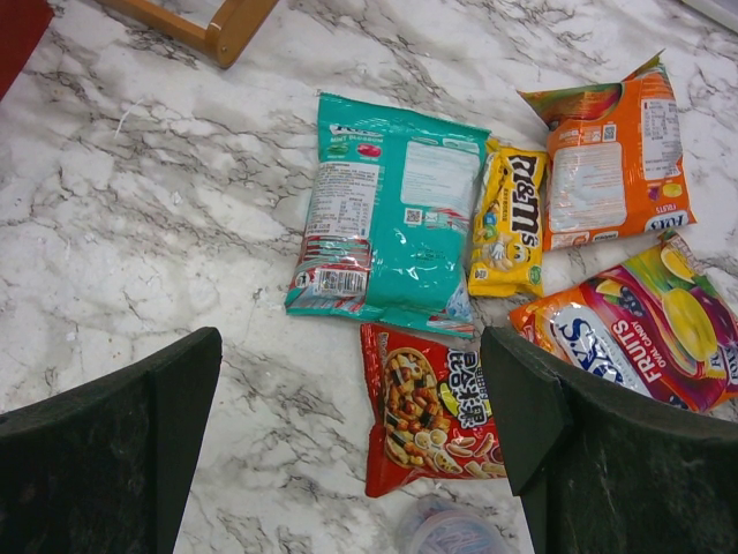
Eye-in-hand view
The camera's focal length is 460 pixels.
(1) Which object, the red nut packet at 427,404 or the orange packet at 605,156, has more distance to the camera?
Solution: The orange packet.
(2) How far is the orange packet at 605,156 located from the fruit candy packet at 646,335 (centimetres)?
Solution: 13.3 centimetres.
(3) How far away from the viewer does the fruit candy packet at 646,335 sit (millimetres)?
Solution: 318 millimetres.
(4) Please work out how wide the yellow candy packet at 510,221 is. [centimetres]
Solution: 5.3 centimetres.
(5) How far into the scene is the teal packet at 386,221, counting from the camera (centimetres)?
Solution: 31.9 centimetres.
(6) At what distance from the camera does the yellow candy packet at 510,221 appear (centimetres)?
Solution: 33.9 centimetres.
